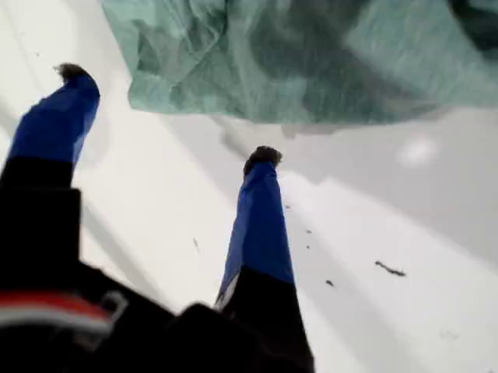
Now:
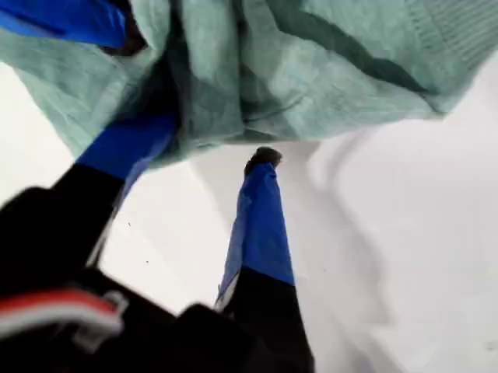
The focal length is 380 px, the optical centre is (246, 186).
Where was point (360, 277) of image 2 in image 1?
out of view
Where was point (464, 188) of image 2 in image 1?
out of view
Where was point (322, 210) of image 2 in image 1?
out of view
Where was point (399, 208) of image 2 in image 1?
out of view
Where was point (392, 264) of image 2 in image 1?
out of view
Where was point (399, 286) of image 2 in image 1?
out of view
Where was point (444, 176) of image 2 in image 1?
out of view
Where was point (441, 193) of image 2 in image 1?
out of view
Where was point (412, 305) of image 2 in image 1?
out of view
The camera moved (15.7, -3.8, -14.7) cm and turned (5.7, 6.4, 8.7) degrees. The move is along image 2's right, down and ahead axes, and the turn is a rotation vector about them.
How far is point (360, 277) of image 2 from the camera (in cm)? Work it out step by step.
Match in image 1: out of view, so can't triangulate
Depth ≈ 19.9 cm
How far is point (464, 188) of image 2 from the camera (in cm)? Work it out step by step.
Match in image 1: out of view, so can't triangulate
Depth ≈ 15.3 cm
